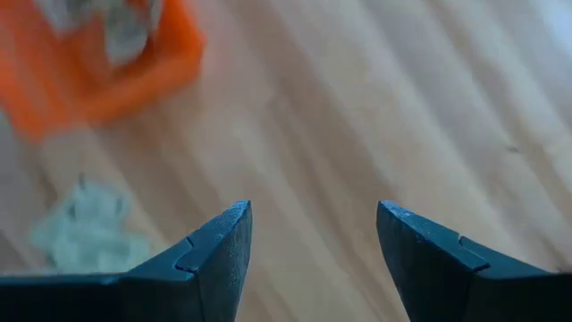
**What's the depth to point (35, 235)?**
Approx. 21 cm

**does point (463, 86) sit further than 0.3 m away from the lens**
Nope

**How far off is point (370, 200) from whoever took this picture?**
Approx. 22 cm

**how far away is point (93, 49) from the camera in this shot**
Approx. 21 cm

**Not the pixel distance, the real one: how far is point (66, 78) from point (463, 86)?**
Approx. 29 cm

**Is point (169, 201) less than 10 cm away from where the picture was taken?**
Nope

